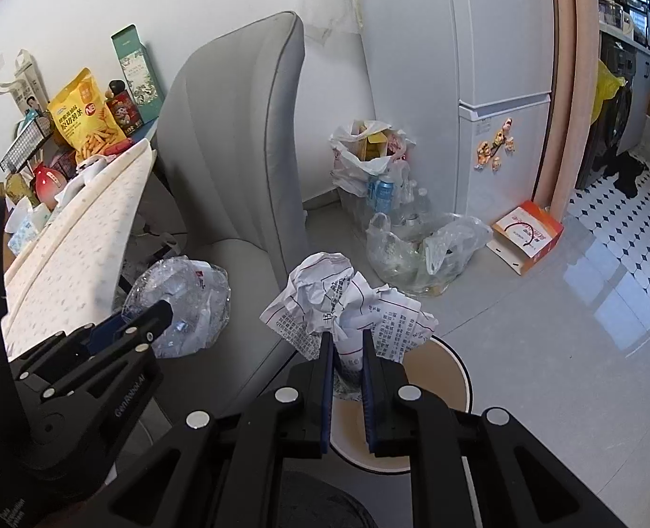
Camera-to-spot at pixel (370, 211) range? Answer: approx. 99.8 centimeters
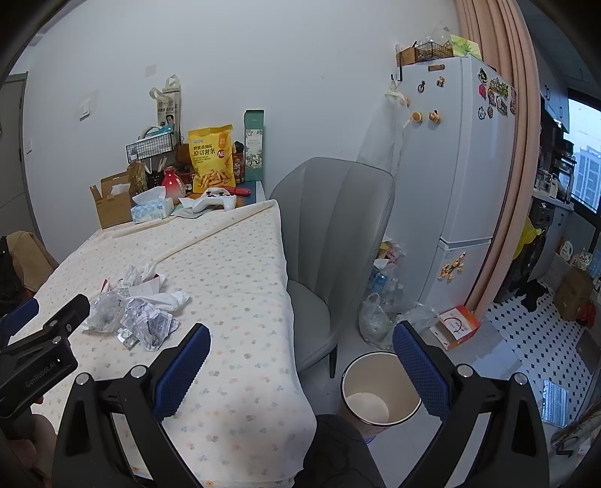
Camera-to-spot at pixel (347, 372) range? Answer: approx. 57.7 centimeters
